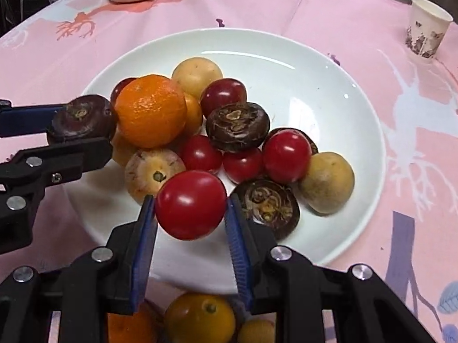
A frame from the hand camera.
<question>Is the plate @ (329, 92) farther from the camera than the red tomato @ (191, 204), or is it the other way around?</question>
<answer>plate</answer>
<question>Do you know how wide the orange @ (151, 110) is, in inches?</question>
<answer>2</answer>
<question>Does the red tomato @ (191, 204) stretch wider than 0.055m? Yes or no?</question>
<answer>no</answer>
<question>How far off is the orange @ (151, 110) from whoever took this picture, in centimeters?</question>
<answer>16</answer>
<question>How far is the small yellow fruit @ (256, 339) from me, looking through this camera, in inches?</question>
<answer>4</answer>
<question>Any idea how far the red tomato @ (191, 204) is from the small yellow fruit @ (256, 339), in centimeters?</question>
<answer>9</answer>
